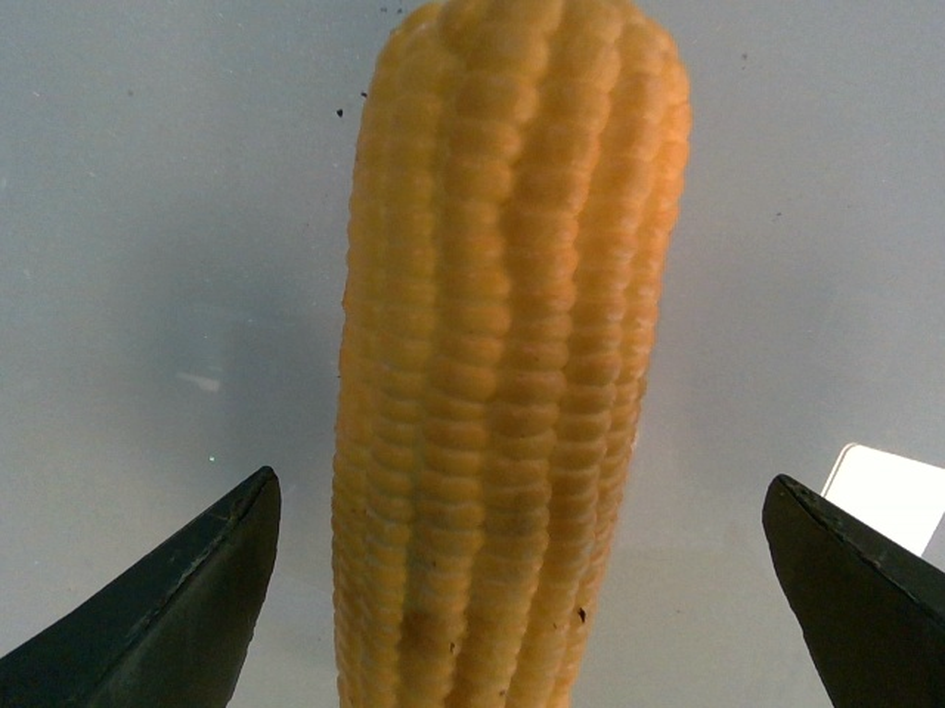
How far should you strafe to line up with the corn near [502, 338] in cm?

0.4 cm left, approximately.

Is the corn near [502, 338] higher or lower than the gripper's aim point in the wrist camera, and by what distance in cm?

Shift 3.5 cm up to line up.

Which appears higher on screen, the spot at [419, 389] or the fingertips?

In the 2D image, the spot at [419, 389] appears higher than the fingertips.

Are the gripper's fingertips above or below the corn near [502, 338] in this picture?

The gripper's fingertips appear below the corn near [502, 338] in the picture.

